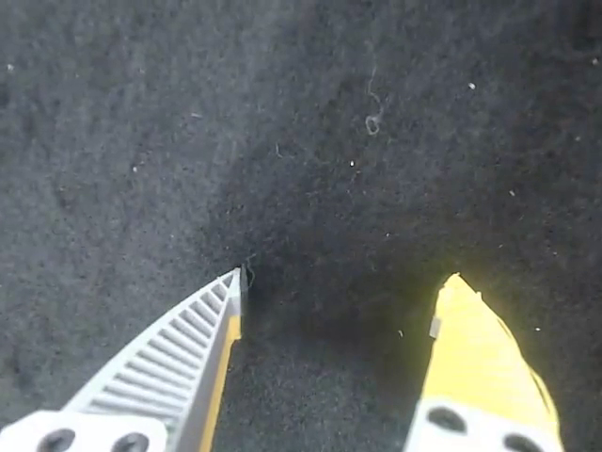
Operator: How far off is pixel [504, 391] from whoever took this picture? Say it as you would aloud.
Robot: Eighty millimetres
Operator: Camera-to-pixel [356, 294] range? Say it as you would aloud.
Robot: One hundred twenty-nine millimetres
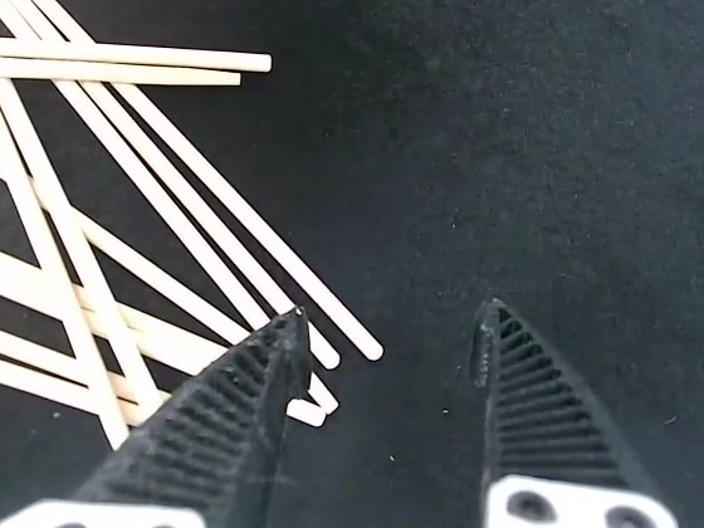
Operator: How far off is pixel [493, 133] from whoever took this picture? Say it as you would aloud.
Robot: Two hundred fourteen millimetres
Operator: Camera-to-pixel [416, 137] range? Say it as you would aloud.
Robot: Two hundred nine millimetres
